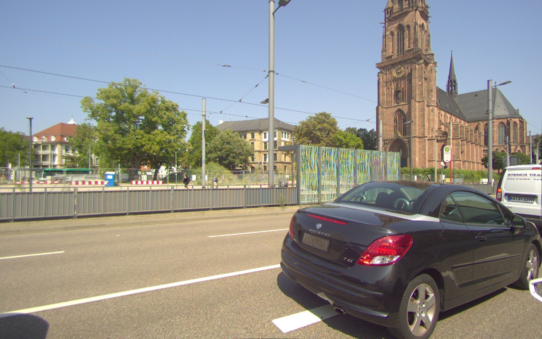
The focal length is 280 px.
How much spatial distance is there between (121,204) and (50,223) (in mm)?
1879

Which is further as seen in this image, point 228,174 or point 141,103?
point 228,174

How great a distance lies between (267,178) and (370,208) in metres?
9.27

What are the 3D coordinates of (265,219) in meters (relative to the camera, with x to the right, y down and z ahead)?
(-0.25, 1.58, 9.63)

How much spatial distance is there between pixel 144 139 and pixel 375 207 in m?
58.2

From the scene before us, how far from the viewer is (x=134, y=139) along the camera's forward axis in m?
52.9

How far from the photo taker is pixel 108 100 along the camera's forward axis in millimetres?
51797

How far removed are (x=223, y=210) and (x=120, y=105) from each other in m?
53.7

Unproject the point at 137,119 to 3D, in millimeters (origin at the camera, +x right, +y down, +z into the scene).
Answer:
(-29221, -10744, 59670)

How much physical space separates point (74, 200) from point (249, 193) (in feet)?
19.4

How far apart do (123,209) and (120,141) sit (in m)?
51.4

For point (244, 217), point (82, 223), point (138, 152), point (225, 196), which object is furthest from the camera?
point (138, 152)

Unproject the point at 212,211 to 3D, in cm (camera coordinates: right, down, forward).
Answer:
(-231, 145, 1059)

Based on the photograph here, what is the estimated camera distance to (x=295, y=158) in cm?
1276

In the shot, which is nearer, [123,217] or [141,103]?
[123,217]

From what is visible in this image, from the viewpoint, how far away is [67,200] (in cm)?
846

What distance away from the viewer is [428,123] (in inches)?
3049

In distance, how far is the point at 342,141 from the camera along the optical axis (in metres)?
72.9

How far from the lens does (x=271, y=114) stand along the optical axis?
12183 millimetres

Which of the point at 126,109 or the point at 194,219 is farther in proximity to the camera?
the point at 126,109

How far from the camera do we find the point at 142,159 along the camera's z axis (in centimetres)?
6001

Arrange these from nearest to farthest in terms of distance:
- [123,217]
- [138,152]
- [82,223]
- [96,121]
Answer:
[82,223]
[123,217]
[96,121]
[138,152]

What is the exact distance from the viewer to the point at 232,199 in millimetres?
11126
